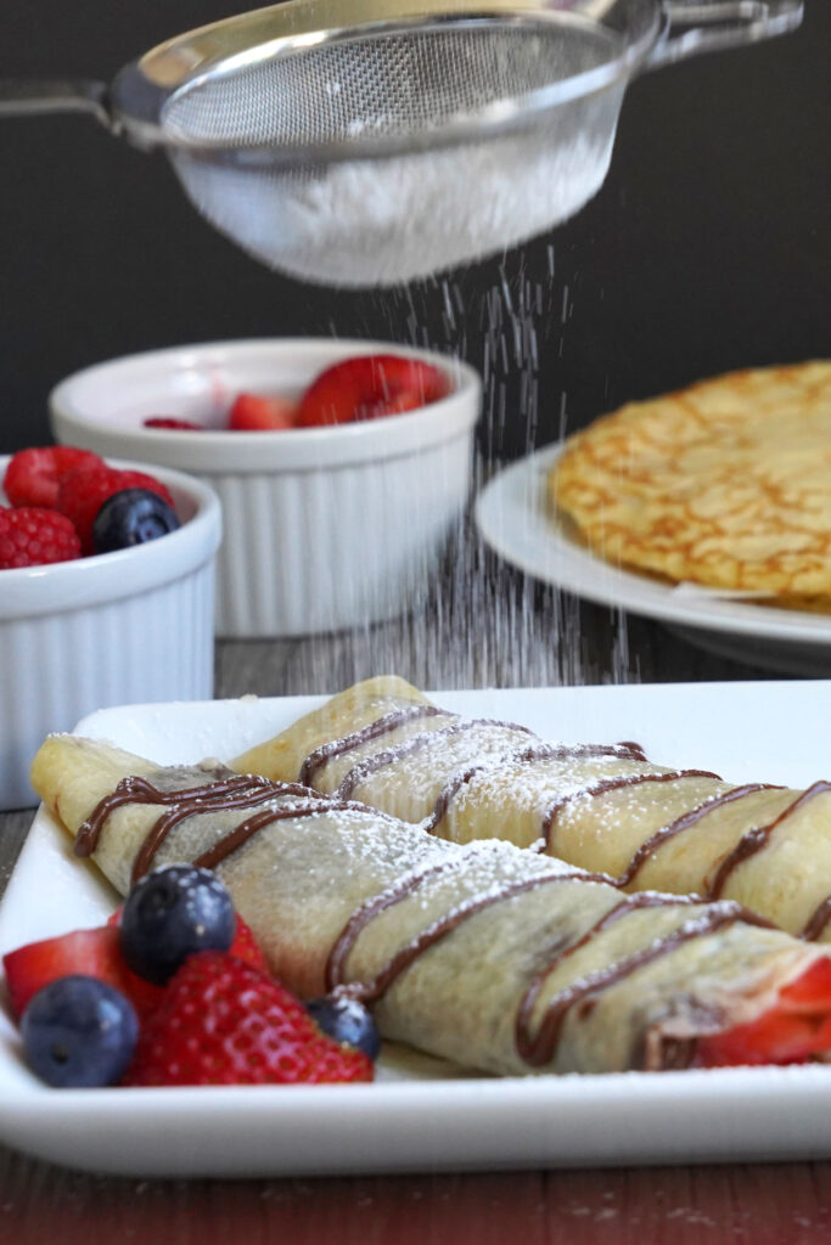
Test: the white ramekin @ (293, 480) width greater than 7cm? Yes
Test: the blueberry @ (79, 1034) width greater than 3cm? No
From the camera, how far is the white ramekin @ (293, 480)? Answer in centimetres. About 56.7cm
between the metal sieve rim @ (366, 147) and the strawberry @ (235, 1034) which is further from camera The metal sieve rim
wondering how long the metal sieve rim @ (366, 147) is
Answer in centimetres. About 9.4cm
